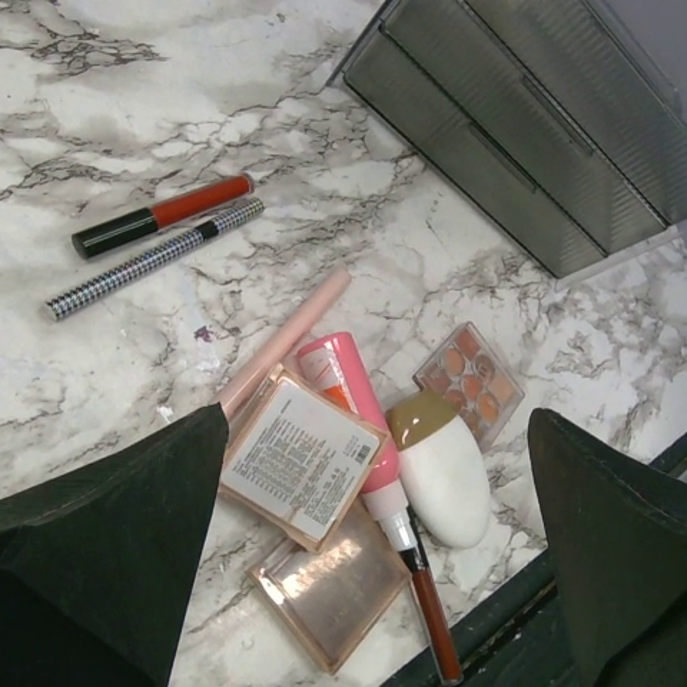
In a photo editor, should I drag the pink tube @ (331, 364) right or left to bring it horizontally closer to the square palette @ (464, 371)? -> right
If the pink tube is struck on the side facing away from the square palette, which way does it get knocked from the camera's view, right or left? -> right
